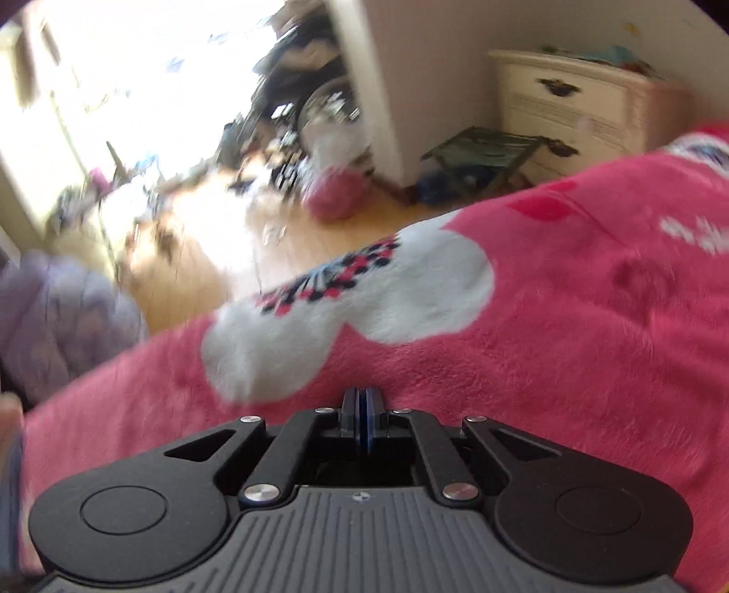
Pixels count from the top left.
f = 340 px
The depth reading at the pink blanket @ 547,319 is six inches.
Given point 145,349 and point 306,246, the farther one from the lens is point 306,246.
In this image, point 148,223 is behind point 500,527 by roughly seventy-five inches.
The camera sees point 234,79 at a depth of seventy-five inches.
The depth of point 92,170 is forty-one inches.
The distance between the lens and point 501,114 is thirty-six inches.
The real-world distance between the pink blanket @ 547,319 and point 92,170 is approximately sixty-seven inches.
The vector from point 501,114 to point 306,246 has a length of thirty-three inches.
